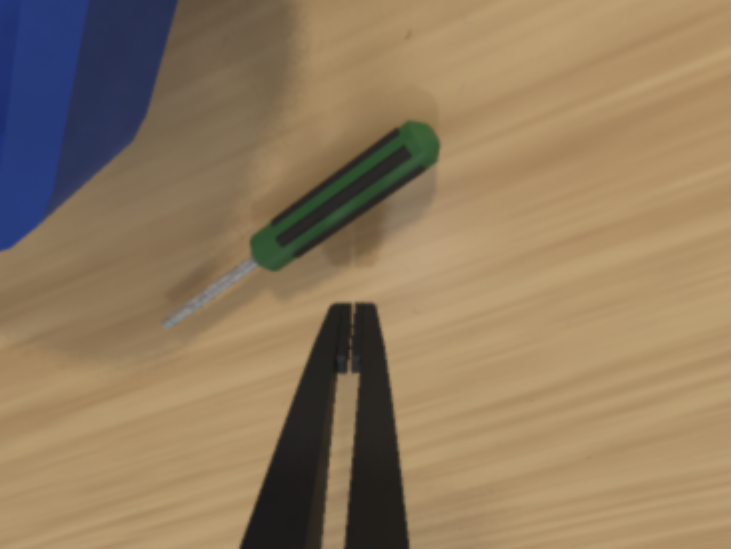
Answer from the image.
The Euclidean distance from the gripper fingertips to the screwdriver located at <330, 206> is 1.2 inches.
